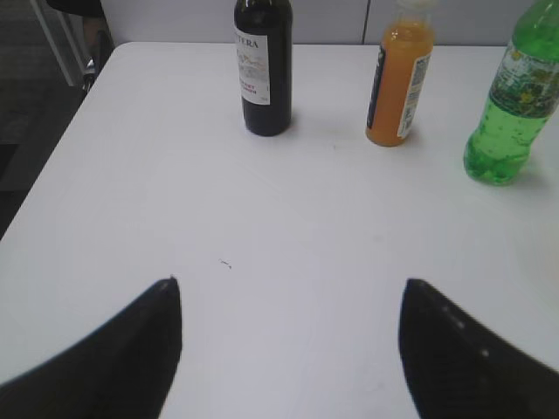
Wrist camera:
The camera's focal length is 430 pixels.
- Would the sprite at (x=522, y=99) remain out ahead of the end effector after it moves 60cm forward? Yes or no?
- no
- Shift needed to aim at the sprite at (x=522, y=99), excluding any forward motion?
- 19.6cm right; 2.3cm up
